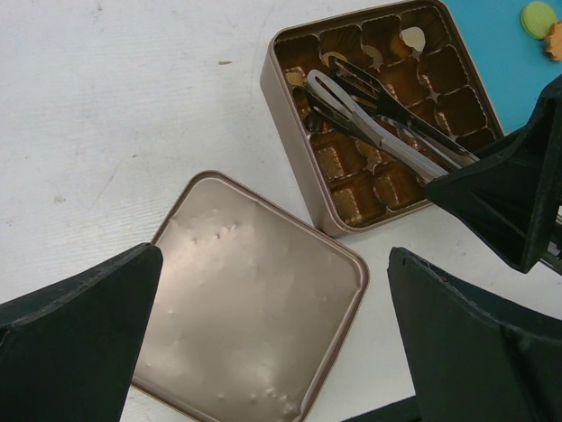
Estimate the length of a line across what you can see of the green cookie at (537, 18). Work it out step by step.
Real span ≈ 3.9 cm
Opposite edges: (523, 8), (550, 28)
Span in pixels = √((550 − 523)² + (28 − 8)²) = 34 px
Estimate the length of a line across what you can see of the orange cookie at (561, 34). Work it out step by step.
Real span ≈ 4.2 cm
Opposite edges: (561, 21), (561, 60)
Span in pixels = 60 − 21 = 39 px
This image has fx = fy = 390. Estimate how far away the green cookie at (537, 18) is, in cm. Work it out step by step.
Depth = focal length × real span ÷ span in pixels = 390 × 3.9 ÷ 34 = 44.7 cm
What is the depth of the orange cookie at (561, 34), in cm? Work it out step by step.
Depth = focal length × real span ÷ span in pixels = 390 × 4.2 ÷ 39 = 42.0 cm
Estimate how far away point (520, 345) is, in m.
0.065
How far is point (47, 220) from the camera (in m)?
0.323
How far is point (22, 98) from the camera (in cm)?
33.4
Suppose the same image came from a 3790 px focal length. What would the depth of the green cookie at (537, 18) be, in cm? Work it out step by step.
Depth = focal length × real span ÷ span in pixels = 3790 × 3.9 ÷ 34 = 434.7 cm
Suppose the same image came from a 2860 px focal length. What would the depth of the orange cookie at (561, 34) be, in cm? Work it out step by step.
Depth = focal length × real span ÷ span in pixels = 2860 × 4.2 ÷ 39 = 308.0 cm
